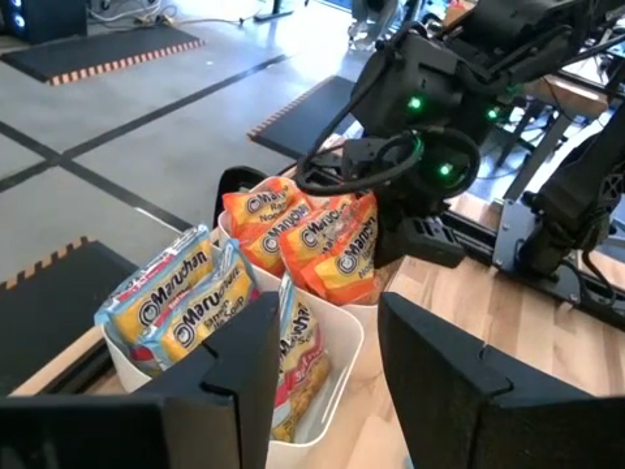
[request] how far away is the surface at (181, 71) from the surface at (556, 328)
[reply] roughly 3.1m
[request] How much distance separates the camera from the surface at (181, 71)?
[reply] roughly 3.0m
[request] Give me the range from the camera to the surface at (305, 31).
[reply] roughly 4.5m
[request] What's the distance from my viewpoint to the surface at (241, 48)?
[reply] roughly 3.7m
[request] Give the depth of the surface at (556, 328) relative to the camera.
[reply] roughly 0.6m
